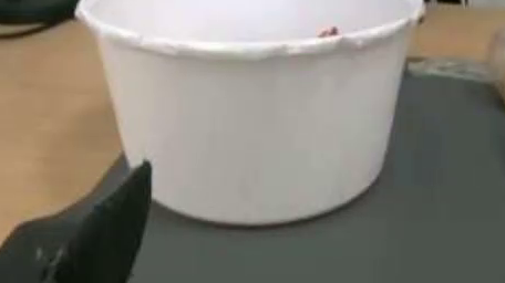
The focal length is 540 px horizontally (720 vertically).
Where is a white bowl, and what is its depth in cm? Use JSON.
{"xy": [258, 115], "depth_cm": 31.0}
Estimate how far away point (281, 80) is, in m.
0.300
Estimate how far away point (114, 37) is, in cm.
31.1
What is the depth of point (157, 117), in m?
0.325
